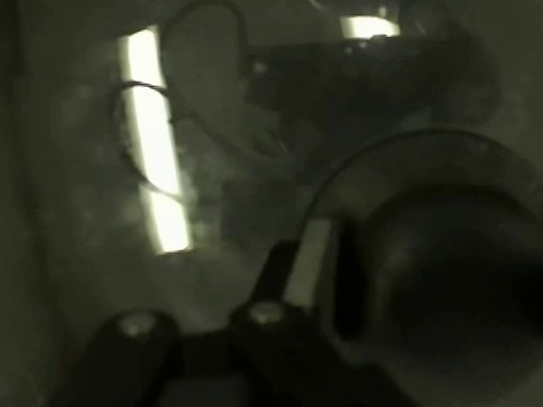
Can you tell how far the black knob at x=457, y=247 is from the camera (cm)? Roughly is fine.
The camera is 15 cm from the black knob at x=457, y=247.

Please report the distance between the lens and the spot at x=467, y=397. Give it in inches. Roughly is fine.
Roughly 6 in.

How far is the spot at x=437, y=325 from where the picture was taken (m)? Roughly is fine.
It's 0.15 m away.

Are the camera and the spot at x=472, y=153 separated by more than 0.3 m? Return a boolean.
false

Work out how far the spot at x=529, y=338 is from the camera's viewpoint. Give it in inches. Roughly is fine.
6 in from the camera.

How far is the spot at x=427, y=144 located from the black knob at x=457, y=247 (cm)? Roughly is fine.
Approximately 3 cm.

